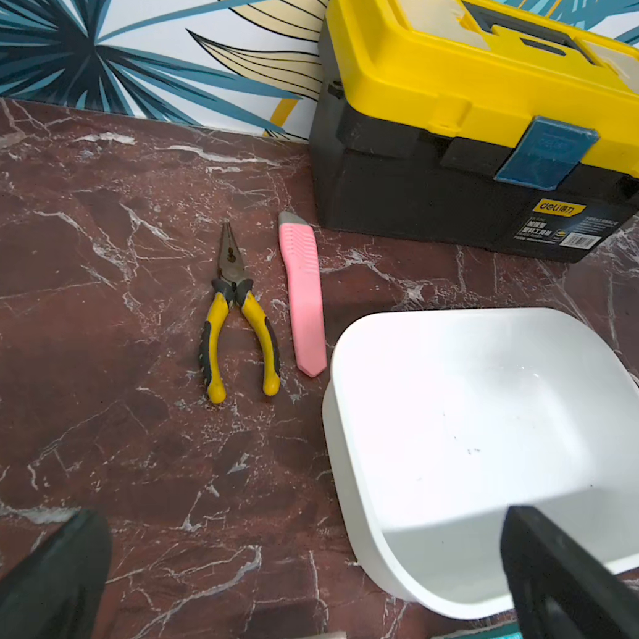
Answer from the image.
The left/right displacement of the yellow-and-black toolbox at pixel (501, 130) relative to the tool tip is 155 millimetres to the right.
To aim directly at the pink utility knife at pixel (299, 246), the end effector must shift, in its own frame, down.
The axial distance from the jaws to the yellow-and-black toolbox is 284 millimetres.
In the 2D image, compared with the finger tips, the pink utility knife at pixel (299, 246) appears higher.
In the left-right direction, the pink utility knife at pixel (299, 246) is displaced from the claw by 4 millimetres to the left.
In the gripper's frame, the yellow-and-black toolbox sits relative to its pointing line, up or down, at 45 millimetres up.
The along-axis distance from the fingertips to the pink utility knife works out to 294 millimetres.
